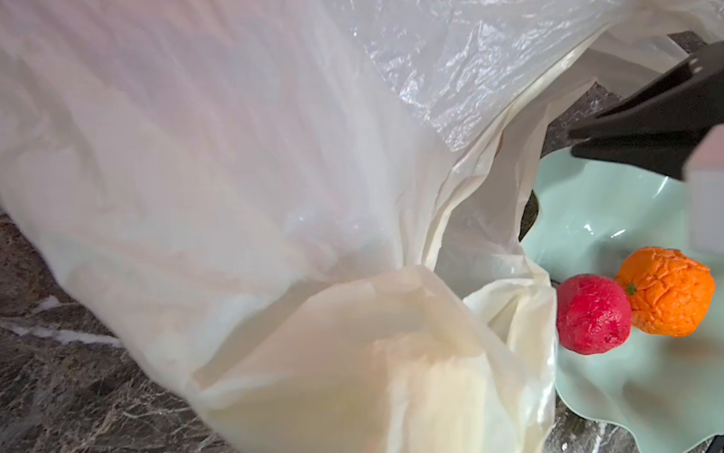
the spot at <127, 409> distance to camera: 24.6 centimeters
nearer of the spot at <615, 136> and the spot at <433, 64>: The spot at <433, 64>
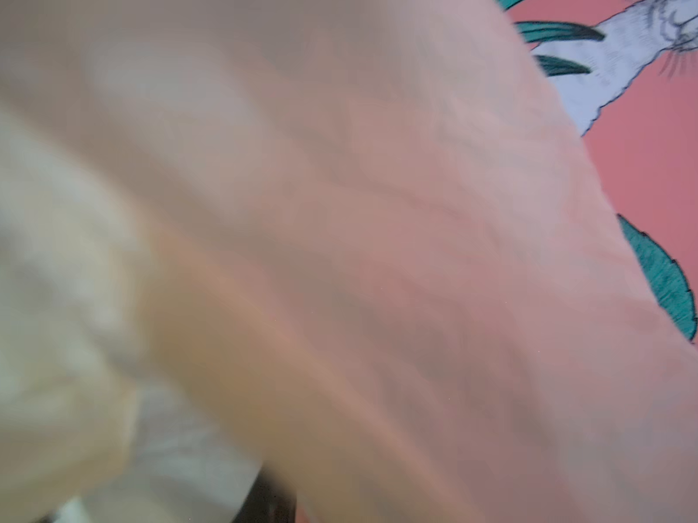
the spot at <655, 104> distance to camera: 29.7 centimeters
nearer of the spot at <562, 66> and the spot at <382, 496>: The spot at <382, 496>
